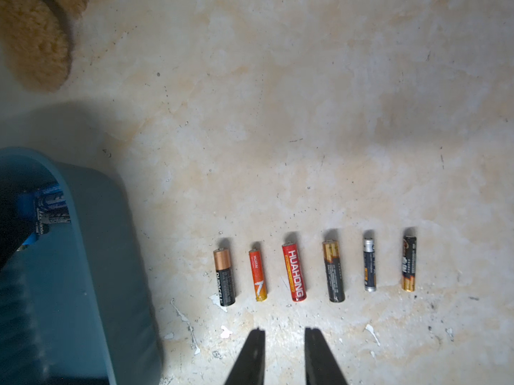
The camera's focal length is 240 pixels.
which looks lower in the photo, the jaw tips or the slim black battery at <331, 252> the jaw tips
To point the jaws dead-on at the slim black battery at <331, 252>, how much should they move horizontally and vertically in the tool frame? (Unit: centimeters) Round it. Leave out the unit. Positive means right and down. (4, 3)
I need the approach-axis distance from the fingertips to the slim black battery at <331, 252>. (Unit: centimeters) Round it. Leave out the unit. 11
